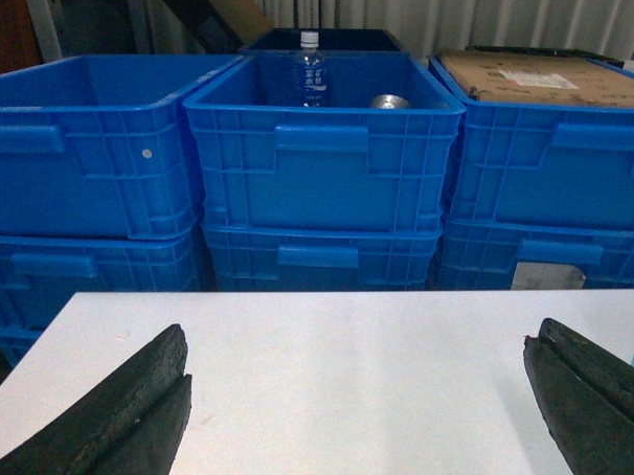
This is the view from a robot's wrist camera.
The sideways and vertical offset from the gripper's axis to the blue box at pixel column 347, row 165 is 1.9 cm to the right and 10.9 cm down.
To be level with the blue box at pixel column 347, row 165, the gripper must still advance 38.4 cm.
